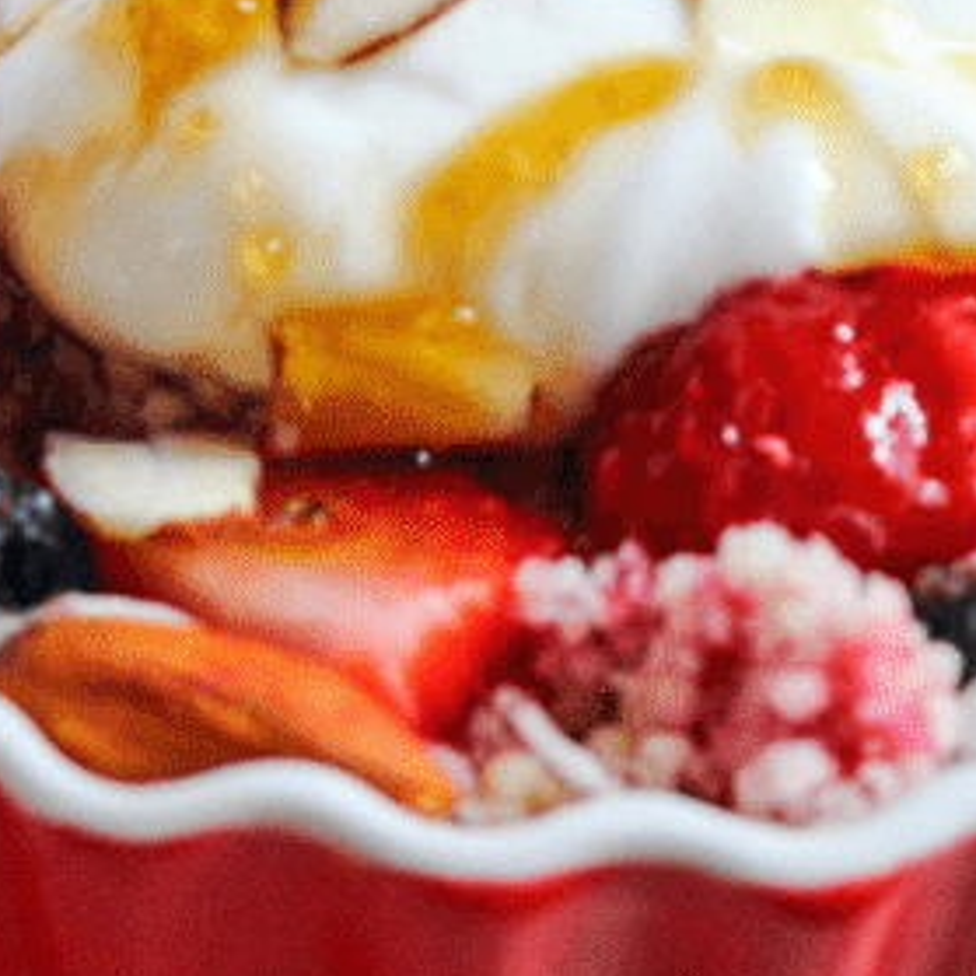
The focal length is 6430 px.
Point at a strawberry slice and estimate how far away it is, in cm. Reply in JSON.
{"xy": [355, 575], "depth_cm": 30.0}
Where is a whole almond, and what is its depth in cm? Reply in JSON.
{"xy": [204, 701], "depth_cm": 29.1}
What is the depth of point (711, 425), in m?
0.303
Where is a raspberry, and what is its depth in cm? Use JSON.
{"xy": [841, 414], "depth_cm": 30.2}
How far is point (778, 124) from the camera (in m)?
0.314
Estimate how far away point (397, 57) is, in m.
0.316
